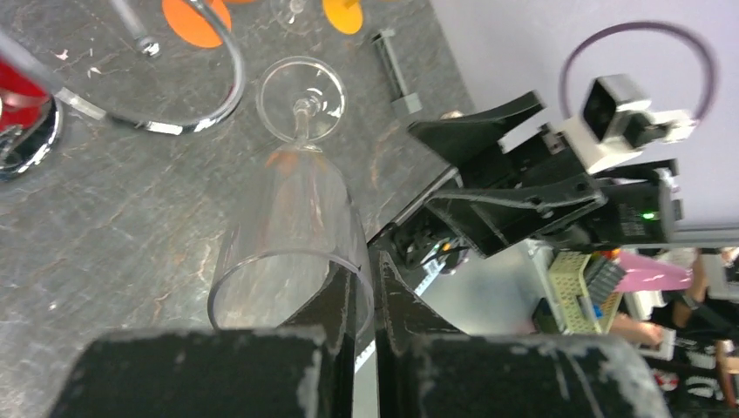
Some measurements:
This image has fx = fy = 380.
Question: Now find how far the spot at x=213, y=20 is from the spot at x=644, y=54.
(a) 34.8 centimetres
(b) 117.3 centimetres
(c) 63.9 centimetres
(d) 215.6 centimetres
Answer: (c)

Question: What distance separates the spot at x=495, y=128 from the camera?
(a) 34.3 centimetres
(b) 20.5 centimetres
(c) 57.5 centimetres
(d) 96.4 centimetres
Answer: (a)

Question: From the camera, how far is the spot at x=22, y=70?
(a) 17.6 centimetres
(b) 54.9 centimetres
(c) 31.1 centimetres
(d) 96.8 centimetres
Answer: (c)

Question: Is the distance from the camera to the spot at x=132, y=253 smaller than the distance from the camera to the spot at x=412, y=174?
(a) Yes
(b) No
Answer: (a)

Question: The spot at x=650, y=33: more than 100 centimetres from the lens or not?
(a) Yes
(b) No
Answer: (b)

